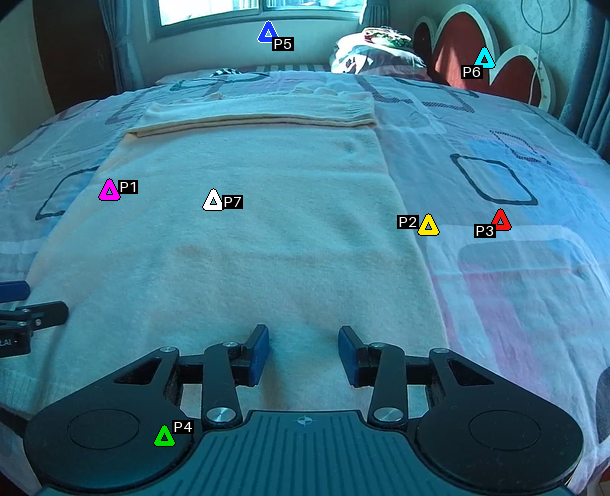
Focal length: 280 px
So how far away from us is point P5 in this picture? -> Close to 157.4 centimeters.
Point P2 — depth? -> Looks like 23.7 centimeters.
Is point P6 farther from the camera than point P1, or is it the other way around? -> point P6
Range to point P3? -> About 24.7 centimeters from the camera.
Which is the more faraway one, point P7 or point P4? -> That would be point P7.
